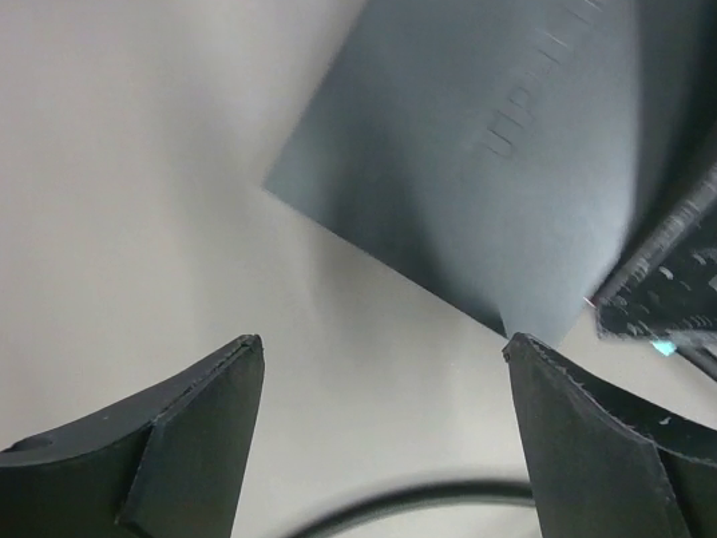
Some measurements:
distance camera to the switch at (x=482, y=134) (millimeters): 148
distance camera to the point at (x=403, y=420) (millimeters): 191
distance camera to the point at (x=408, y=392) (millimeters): 189
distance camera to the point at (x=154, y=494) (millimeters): 82
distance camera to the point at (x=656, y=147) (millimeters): 144
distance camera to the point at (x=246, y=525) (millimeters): 205
